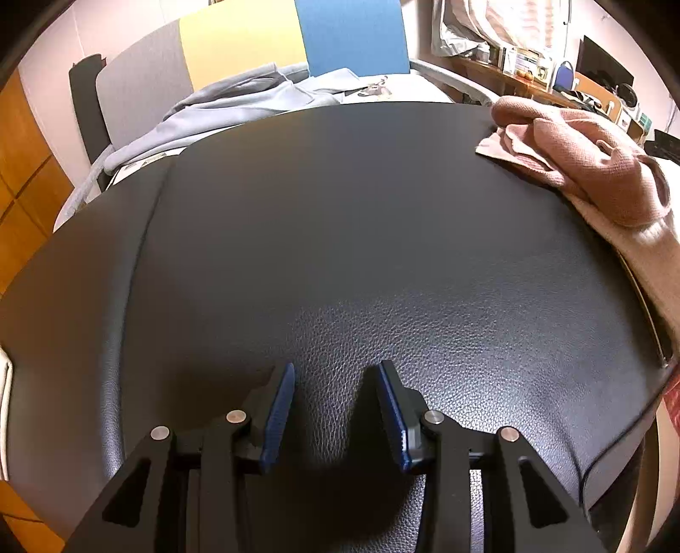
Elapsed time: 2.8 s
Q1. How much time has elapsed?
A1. 2.8 seconds

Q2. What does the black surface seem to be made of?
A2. Leather or imitation leather

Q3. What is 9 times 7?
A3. Nine times seven is 63.

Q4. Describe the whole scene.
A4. A black two-fingered gripper is poised over a large, empty black padded surface with a leathery texture. Grey fabric lies along the far edge in front of grey, yellow and blue panels, and pink fabric is bunched up on the right. A cluttered wooden desk with a dark screen is in the background.

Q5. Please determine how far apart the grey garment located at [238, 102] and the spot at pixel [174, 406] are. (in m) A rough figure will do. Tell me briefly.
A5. Straight line: 0.75 m.

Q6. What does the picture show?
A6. It shows a gripper's two black fingers above a black leathery surface, with grey and pink fabrics around its edges and a cluttered desk behind.

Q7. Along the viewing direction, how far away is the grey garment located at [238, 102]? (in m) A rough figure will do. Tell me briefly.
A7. I'd say 0.54 m.

